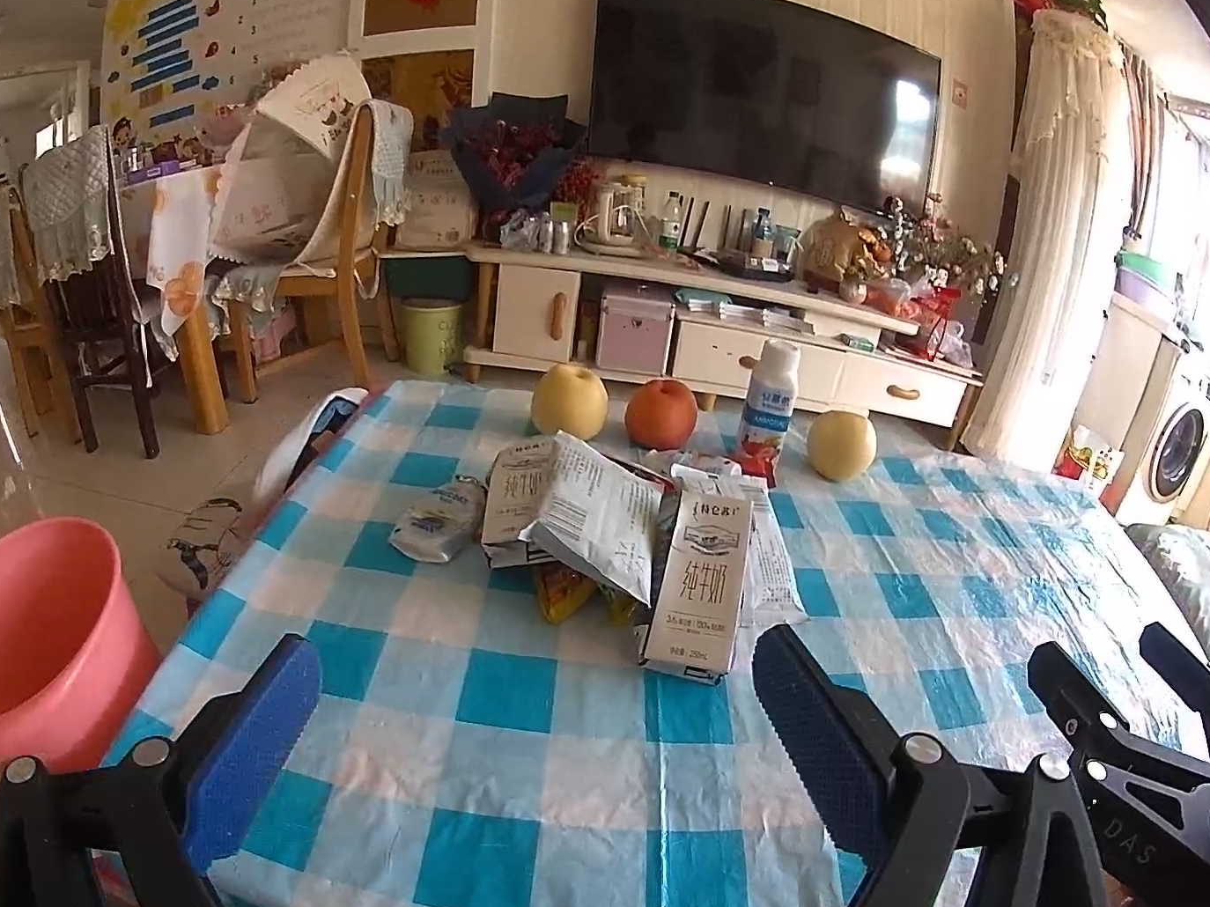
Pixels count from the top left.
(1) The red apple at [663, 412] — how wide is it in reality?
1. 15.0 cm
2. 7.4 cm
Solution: 2
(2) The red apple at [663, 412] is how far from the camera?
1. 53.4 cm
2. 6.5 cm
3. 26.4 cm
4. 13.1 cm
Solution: 1
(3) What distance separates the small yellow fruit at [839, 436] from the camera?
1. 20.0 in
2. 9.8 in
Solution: 1
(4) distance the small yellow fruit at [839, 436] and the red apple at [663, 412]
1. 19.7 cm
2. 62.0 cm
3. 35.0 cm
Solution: 1
